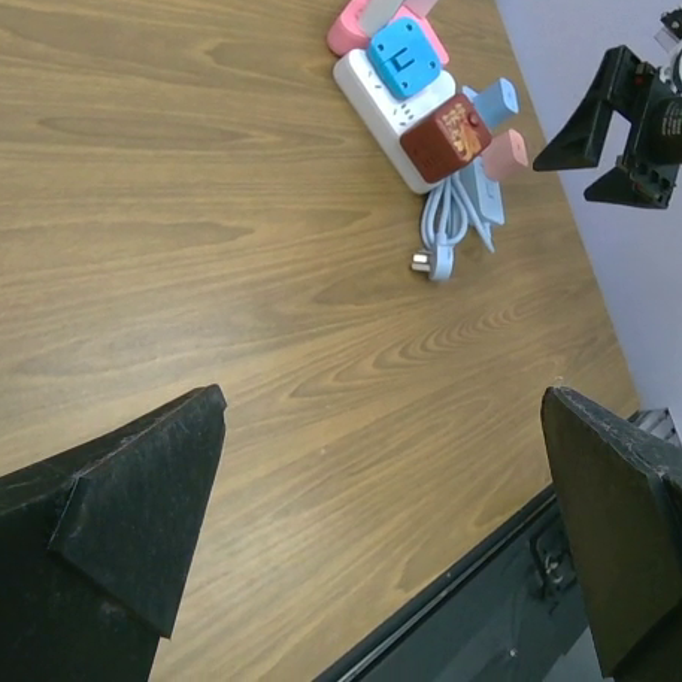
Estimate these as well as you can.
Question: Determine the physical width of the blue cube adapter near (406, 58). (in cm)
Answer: Probably around 5.9 centimetres.

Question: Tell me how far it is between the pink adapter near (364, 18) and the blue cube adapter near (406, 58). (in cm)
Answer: Estimated: 5.4 centimetres.

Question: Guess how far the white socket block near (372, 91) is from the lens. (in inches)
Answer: 21.7 inches or so.

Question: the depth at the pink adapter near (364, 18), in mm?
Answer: Approximately 547 millimetres.

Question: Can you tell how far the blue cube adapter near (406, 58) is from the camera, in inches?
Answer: About 21.7 inches from the camera.

